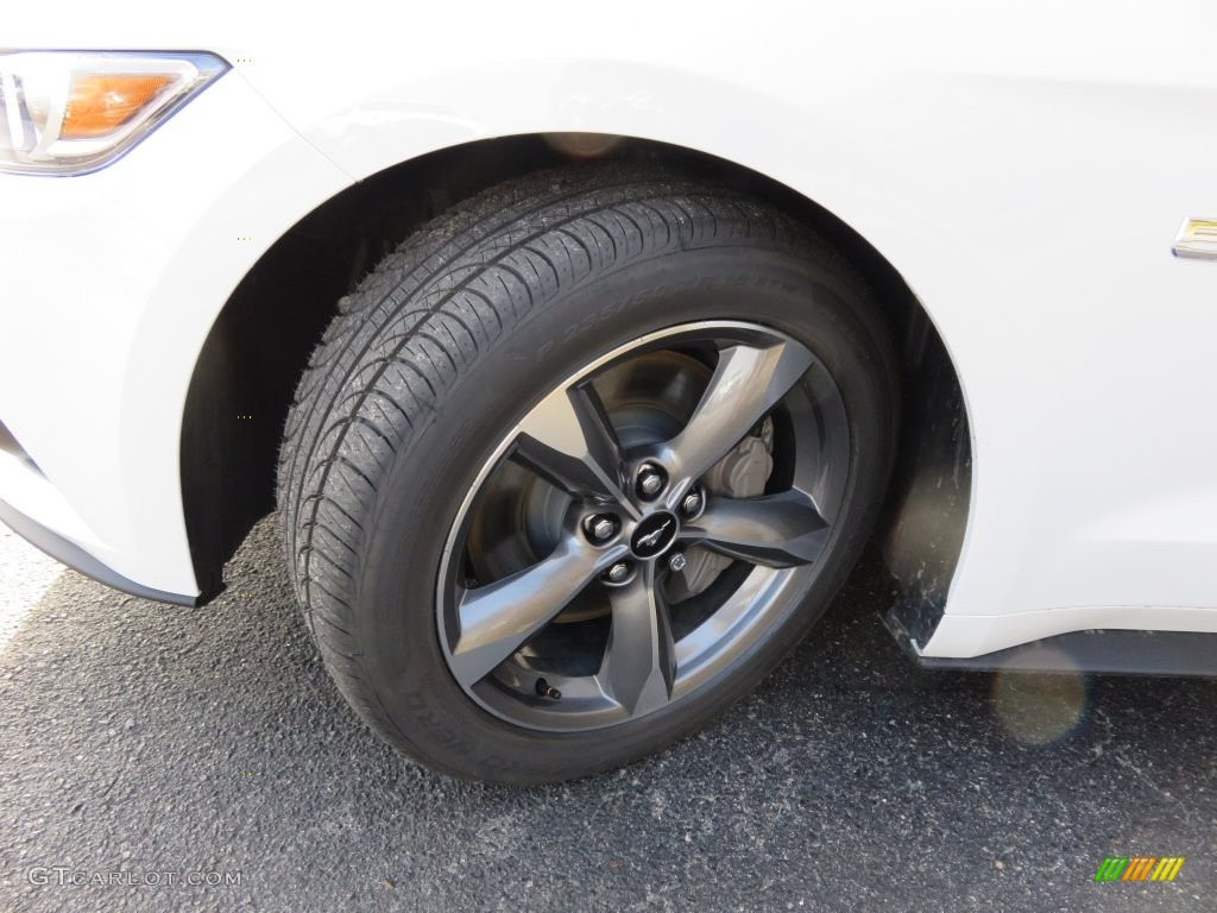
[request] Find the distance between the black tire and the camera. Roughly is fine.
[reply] roughly 1.3 meters
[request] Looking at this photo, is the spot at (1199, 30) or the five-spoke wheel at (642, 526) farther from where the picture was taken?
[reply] the five-spoke wheel at (642, 526)
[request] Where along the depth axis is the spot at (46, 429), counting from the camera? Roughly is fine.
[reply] roughly 1.3 meters
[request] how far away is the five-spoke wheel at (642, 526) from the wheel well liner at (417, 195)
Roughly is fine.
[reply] roughly 0.4 meters
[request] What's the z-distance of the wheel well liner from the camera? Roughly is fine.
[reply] roughly 1.4 meters
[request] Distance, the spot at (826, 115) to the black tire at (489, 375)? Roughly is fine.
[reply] roughly 0.4 meters
